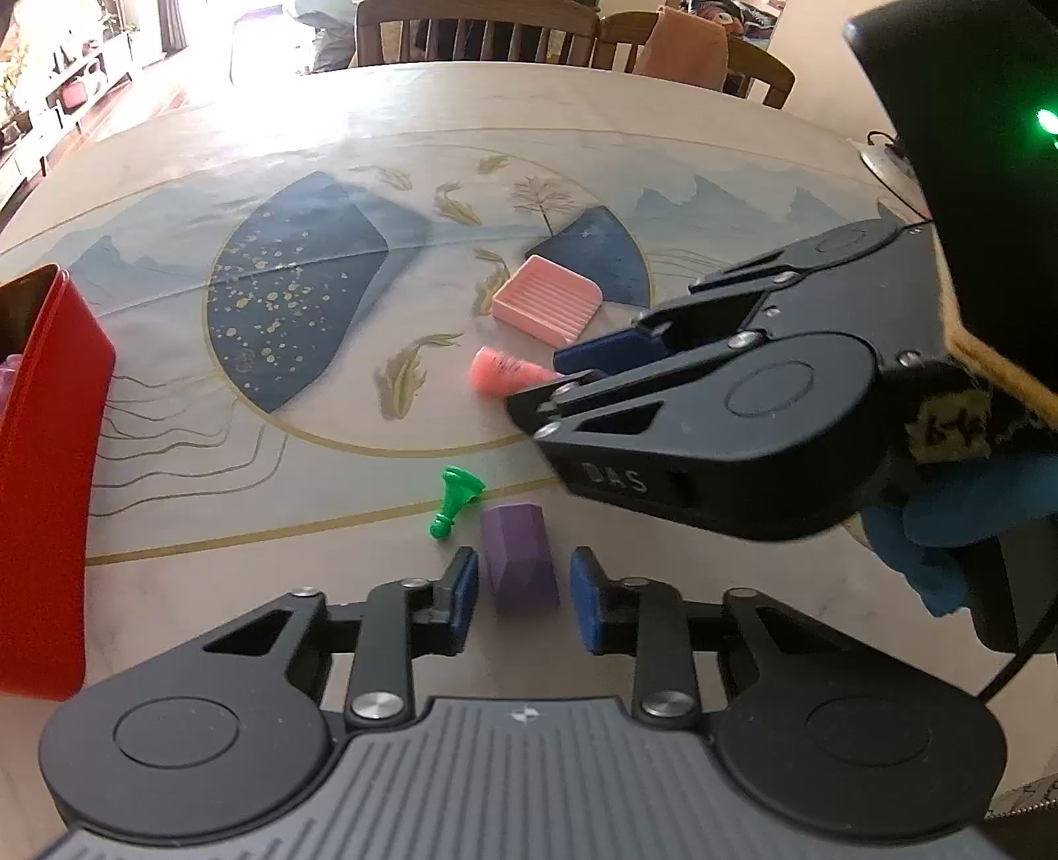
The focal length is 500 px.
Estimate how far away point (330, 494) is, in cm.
17.6
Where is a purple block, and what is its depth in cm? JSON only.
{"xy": [520, 565], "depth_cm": 15.6}
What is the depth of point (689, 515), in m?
0.090
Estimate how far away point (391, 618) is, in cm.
8.6
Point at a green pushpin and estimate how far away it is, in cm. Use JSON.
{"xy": [464, 488], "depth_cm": 17.3}
